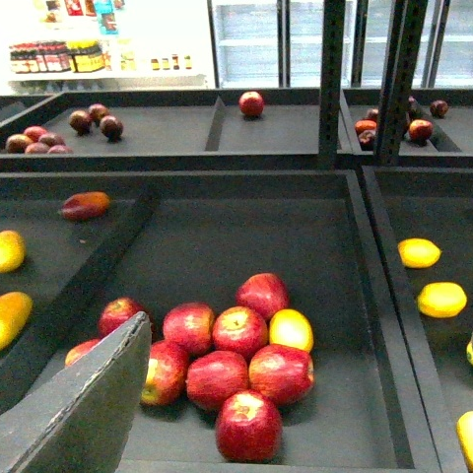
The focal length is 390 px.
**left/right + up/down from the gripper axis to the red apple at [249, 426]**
4.2 cm left, then 32.5 cm down.

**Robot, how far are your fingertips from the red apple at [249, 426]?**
38.2 cm.

